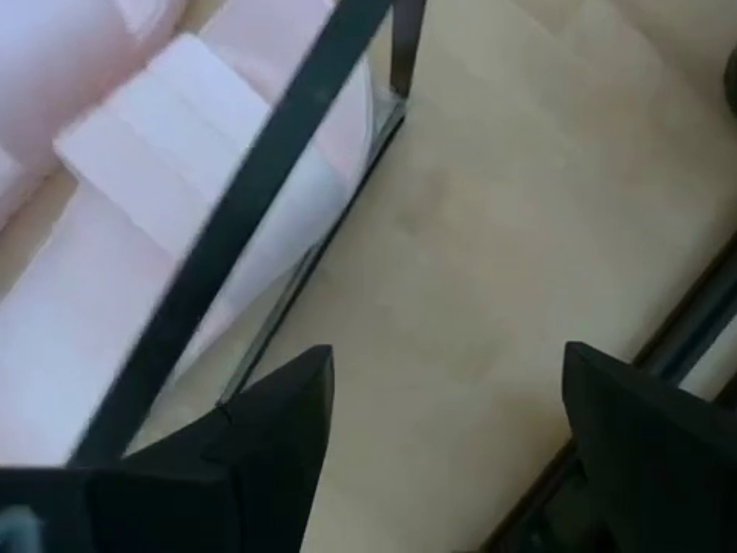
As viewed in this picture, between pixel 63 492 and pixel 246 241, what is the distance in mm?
82

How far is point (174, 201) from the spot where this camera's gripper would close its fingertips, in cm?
13.0

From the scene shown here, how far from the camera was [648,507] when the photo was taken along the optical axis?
0.235 feet

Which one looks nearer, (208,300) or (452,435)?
(208,300)

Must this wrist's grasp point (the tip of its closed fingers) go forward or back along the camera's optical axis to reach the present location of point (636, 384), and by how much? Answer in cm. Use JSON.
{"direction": "back", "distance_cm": 2.9}

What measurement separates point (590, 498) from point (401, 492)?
0.352 feet

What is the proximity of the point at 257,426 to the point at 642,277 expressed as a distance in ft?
0.893

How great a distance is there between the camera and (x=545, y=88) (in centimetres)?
27.4

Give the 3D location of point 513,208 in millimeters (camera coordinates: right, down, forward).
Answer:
(84, -39, 280)

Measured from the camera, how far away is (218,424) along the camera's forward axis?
0.227 feet

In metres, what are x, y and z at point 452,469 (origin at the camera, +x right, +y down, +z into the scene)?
(0.050, 0.115, 0.292)

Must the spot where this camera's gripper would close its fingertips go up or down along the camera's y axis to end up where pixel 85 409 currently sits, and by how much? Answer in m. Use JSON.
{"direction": "down", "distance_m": 0.041}

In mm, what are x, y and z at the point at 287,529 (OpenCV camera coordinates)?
(-12, 39, 77)

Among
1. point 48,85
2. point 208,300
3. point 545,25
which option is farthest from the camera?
point 545,25

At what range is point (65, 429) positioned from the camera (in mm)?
230

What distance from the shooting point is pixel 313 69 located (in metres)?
0.111

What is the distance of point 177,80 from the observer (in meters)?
0.200

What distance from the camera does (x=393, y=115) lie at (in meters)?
0.279

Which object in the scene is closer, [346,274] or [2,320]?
[2,320]

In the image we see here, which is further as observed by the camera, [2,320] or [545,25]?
[545,25]

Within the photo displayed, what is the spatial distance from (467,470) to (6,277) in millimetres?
294

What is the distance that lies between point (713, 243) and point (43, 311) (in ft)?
1.151

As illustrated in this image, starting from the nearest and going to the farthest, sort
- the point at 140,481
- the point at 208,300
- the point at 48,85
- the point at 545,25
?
the point at 140,481, the point at 208,300, the point at 48,85, the point at 545,25

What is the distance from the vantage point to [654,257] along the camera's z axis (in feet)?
0.903

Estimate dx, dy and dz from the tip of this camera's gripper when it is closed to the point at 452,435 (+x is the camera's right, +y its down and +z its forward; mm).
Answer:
(33, 75, 183)

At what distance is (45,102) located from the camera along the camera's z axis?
0.696ft

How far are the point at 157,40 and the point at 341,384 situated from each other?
0.663 feet
